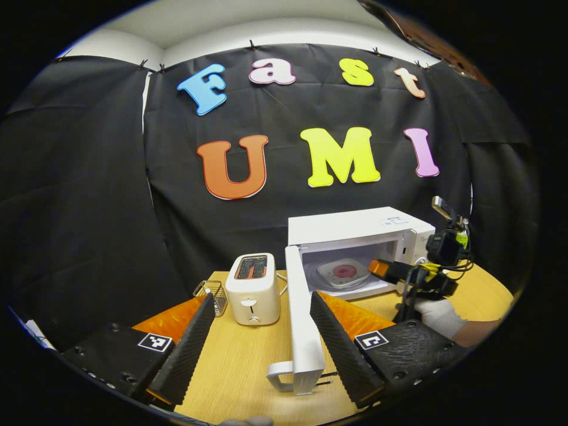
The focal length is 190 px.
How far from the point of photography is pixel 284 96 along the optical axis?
2.336ft

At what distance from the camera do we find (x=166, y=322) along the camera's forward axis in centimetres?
8.1

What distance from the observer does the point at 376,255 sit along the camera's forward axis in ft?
1.842

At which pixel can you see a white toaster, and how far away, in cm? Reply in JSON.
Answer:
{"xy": [251, 290], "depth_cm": 39.4}

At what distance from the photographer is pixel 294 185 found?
0.786m

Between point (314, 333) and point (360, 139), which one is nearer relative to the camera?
point (314, 333)

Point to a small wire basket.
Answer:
(212, 290)

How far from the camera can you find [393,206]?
790 mm

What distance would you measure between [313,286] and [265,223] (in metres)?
0.365

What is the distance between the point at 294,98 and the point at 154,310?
4.278ft

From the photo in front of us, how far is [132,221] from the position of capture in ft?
1.991

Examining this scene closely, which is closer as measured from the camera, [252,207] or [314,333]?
[314,333]

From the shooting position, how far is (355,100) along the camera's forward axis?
2.378ft

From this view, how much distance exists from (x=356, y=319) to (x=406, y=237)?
1.431 ft

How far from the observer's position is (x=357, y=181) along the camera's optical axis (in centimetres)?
79.4

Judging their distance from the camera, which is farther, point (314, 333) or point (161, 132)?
point (161, 132)

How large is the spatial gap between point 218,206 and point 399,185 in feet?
2.756

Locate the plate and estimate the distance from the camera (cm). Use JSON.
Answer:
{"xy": [342, 272], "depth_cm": 58.5}

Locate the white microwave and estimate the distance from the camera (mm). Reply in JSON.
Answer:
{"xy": [362, 228], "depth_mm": 472}

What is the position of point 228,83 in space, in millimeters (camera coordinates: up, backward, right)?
(709, -672, -247)

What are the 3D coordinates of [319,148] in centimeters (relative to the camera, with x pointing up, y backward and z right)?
(31.8, -76.9, 15.7)
